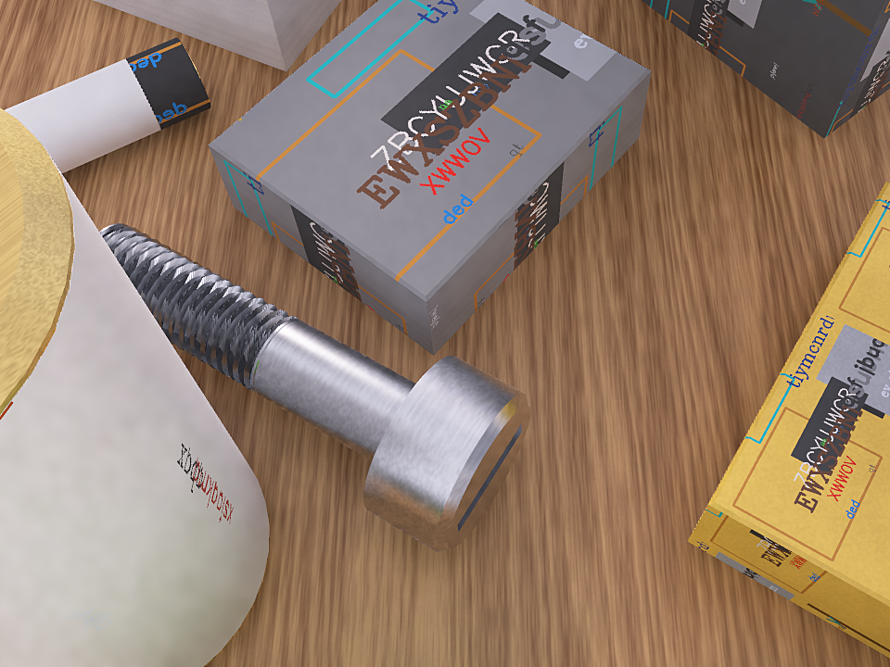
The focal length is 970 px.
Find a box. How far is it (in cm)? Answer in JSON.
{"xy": [432, 151], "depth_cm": 23.6}
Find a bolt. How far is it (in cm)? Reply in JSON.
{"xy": [345, 393], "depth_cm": 20.5}
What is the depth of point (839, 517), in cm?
18.9
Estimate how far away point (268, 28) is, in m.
0.273
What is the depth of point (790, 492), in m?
0.192
